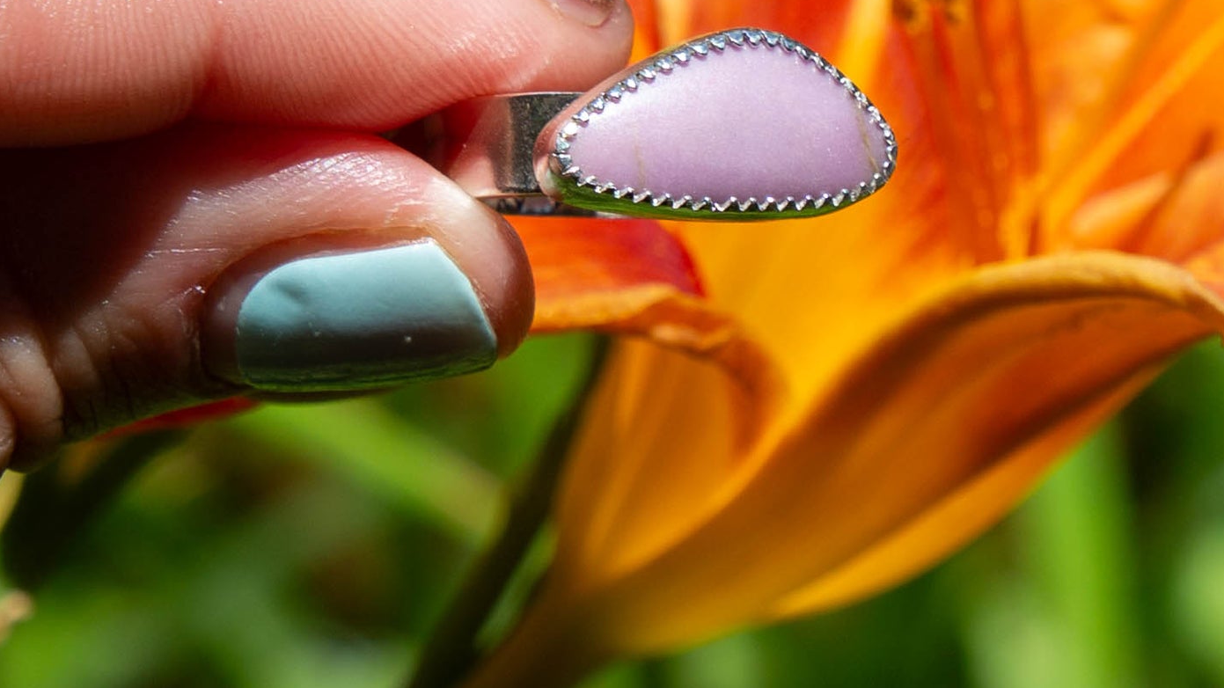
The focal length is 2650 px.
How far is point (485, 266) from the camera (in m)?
0.137
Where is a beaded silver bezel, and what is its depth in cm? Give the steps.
Position in the image: (713, 208)
Edge pixels: (539, 152), (890, 131)
Size in the image = sqrt((890 - 539)^2 + (152 - 131)^2) = 352 px
Actual size ≈ 1.8 cm
Distance from the camera = focal length * actual size / size in the image = 2650 * 1.8 / 352 = 13.6 cm
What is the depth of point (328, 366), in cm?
14.0
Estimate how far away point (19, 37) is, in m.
0.131
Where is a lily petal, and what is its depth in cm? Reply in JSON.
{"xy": [993, 419], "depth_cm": 15.8}
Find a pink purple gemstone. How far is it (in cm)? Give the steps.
Position in the image: (725, 131)
Edge pixels: (553, 131), (886, 127)
Size in the image = sqrt((886 - 553)^2 + (131 - 127)^2) = 333 px
Actual size ≈ 1.7 cm
Distance from the camera = focal length * actual size / size in the image = 2650 * 1.7 / 333 = 13.5 cm
